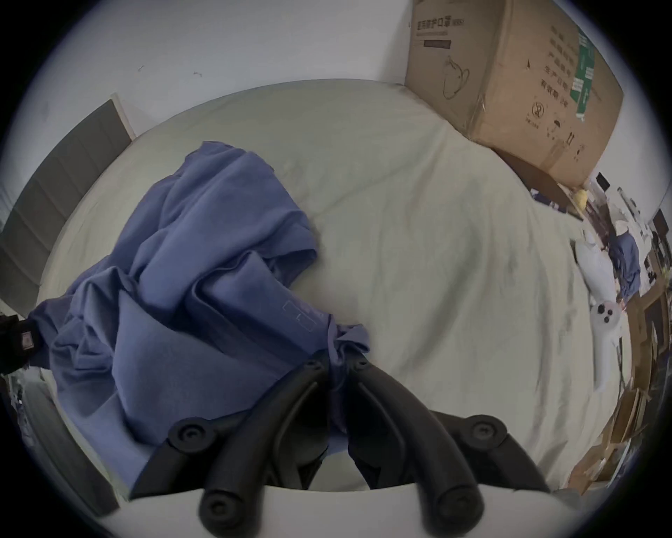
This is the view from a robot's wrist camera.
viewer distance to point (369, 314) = 12.7cm.
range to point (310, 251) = 14.6cm.
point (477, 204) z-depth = 18.0cm.
